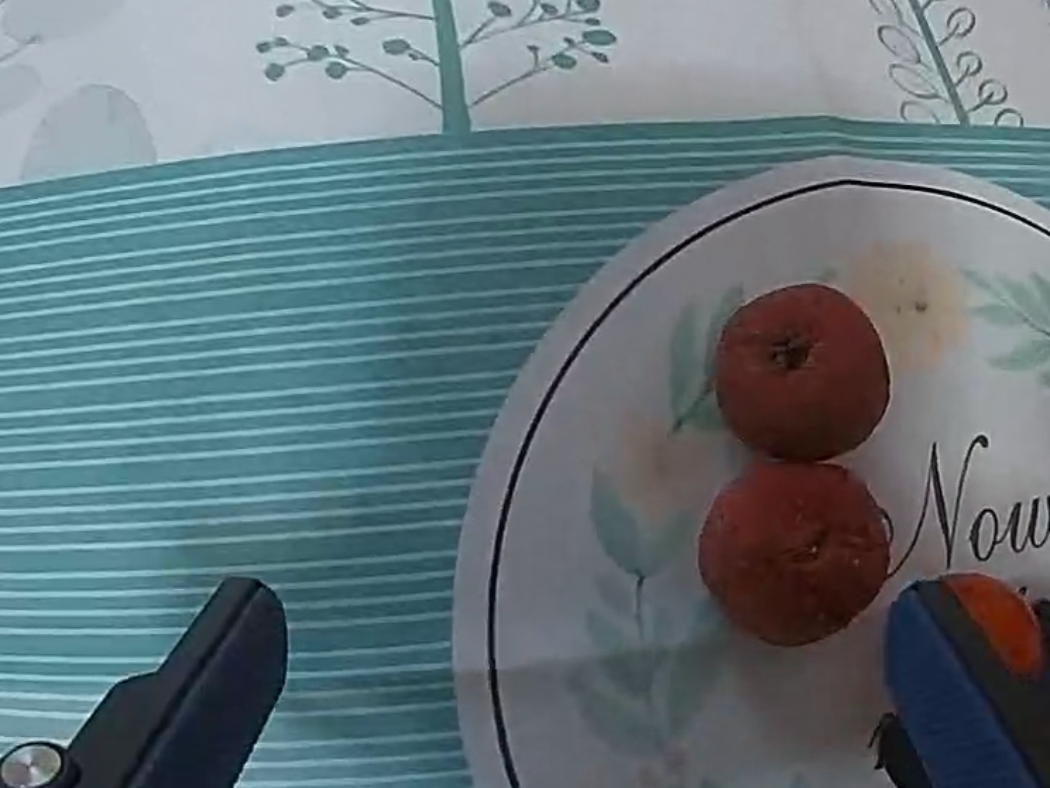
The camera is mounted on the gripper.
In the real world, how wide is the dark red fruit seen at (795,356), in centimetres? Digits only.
3.2
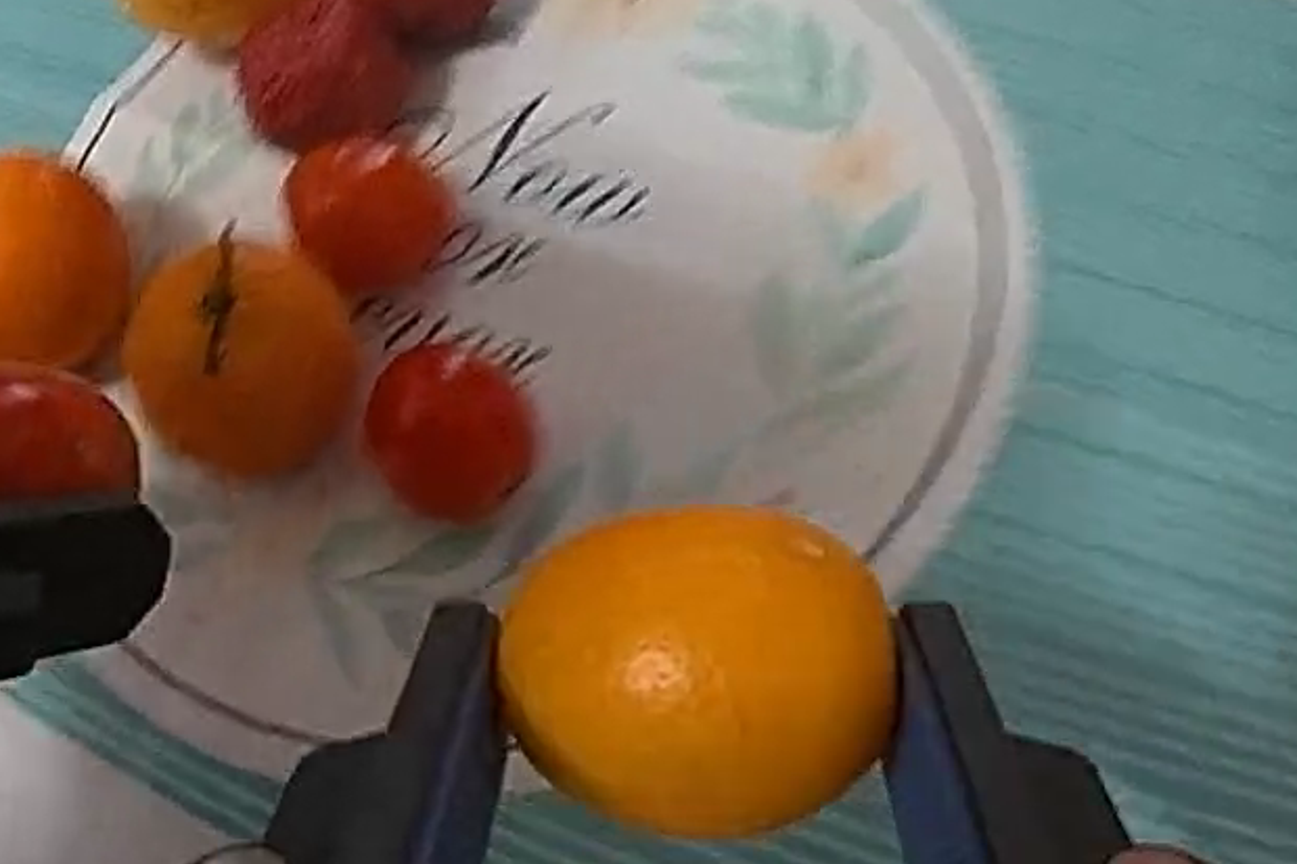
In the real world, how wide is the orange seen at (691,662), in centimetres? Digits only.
3.5
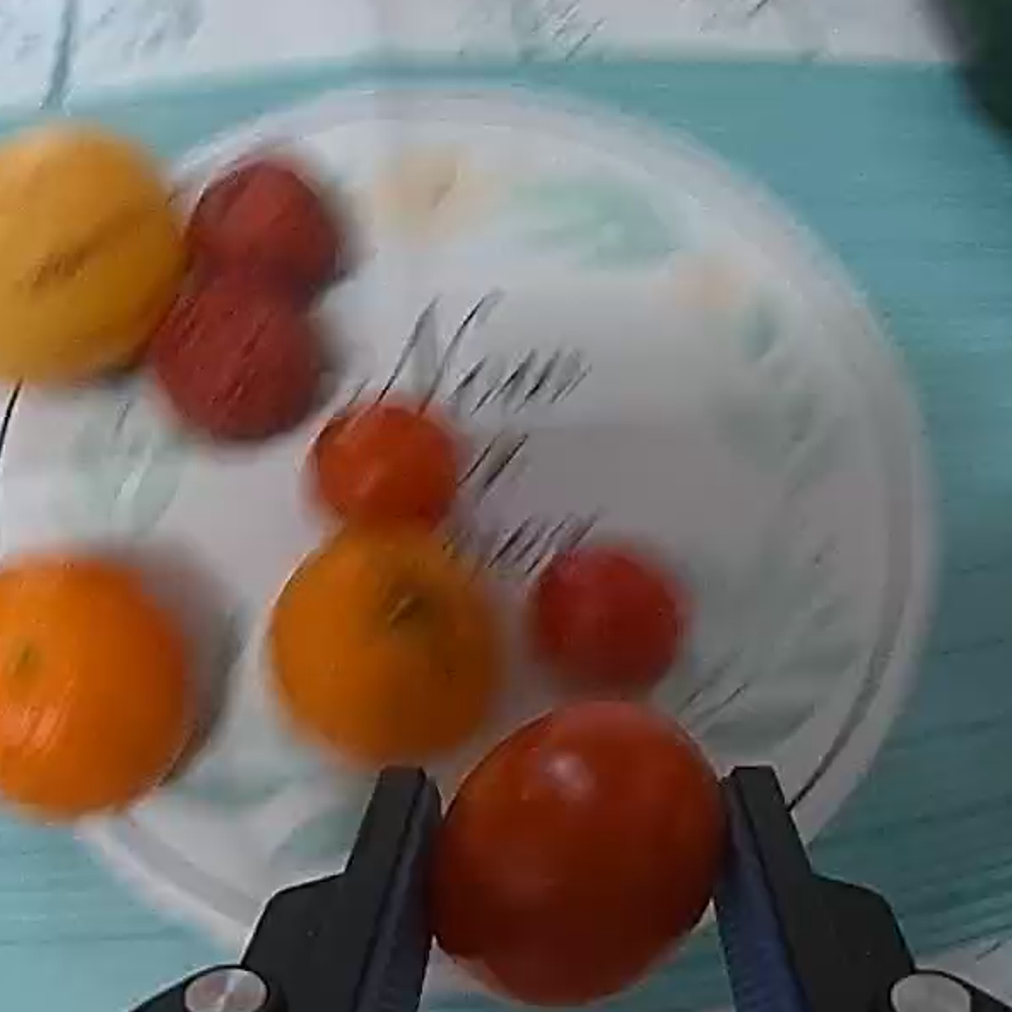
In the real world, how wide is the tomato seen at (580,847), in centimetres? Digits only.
3.5
